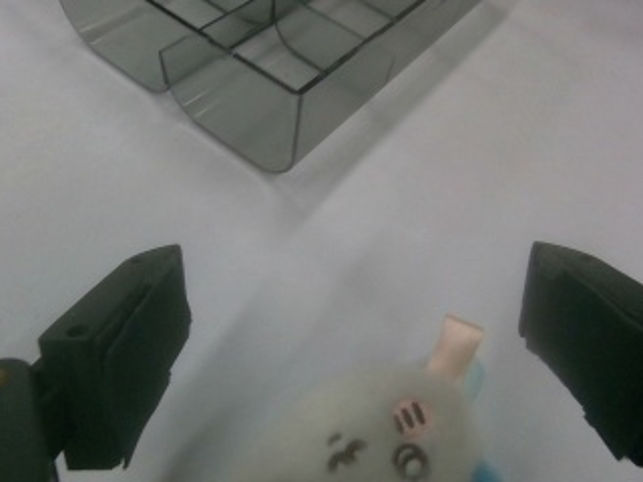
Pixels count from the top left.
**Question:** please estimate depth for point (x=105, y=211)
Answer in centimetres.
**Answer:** 14.6 centimeters

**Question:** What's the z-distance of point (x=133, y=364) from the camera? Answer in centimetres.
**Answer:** 6.8 centimeters

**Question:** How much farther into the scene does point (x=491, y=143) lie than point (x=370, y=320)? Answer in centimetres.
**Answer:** 4.9 centimeters

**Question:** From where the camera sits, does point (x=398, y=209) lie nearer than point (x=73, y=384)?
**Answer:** nope

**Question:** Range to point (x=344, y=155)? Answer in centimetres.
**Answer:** 17.4 centimeters

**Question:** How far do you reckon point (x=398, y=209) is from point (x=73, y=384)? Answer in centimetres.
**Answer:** 12.6 centimeters

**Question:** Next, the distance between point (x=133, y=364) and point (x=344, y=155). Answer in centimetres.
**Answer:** 12.5 centimeters

